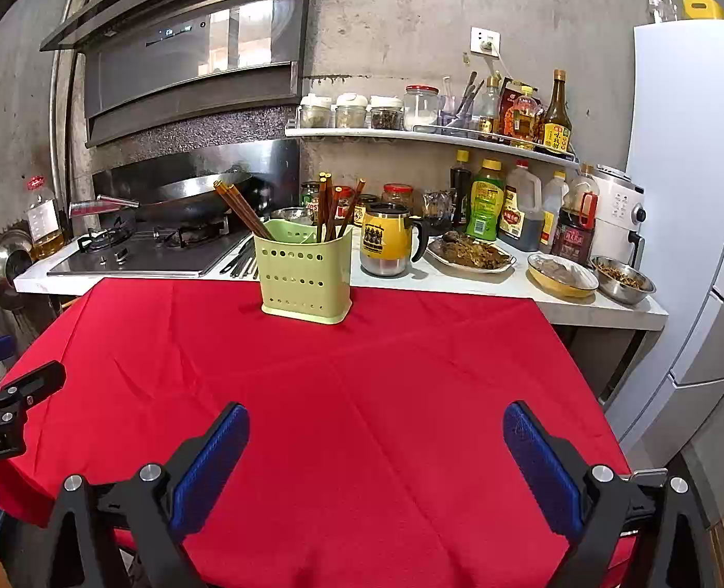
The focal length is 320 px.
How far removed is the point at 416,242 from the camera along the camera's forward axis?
0.74 meters

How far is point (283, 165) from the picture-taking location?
0.90 meters

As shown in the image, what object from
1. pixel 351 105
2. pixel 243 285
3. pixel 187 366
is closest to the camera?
pixel 187 366

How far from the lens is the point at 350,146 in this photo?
860mm

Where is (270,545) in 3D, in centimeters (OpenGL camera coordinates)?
(-8.0, -20.6, -19.5)

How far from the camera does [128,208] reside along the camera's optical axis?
589mm

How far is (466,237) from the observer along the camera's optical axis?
2.549 feet

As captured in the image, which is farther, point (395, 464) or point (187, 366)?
point (187, 366)

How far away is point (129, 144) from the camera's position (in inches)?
33.37

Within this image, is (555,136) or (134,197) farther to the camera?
(134,197)

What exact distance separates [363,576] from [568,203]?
88.0 centimetres

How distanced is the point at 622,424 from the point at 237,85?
158.9cm

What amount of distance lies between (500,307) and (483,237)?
407 mm

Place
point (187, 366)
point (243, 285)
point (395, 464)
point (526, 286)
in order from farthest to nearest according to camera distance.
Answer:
1. point (526, 286)
2. point (243, 285)
3. point (187, 366)
4. point (395, 464)

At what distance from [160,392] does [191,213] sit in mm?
485

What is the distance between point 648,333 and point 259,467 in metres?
0.96

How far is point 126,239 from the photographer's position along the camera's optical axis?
834mm

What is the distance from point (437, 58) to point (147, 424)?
40.45 inches

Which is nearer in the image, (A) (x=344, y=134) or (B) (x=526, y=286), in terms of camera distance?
(B) (x=526, y=286)

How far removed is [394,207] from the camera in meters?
0.61

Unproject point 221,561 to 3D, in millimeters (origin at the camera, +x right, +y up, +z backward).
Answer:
(-121, -217, -174)

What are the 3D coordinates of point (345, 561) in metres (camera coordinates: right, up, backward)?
(-0.016, -0.213, -0.188)

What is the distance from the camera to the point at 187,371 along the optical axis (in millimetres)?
375
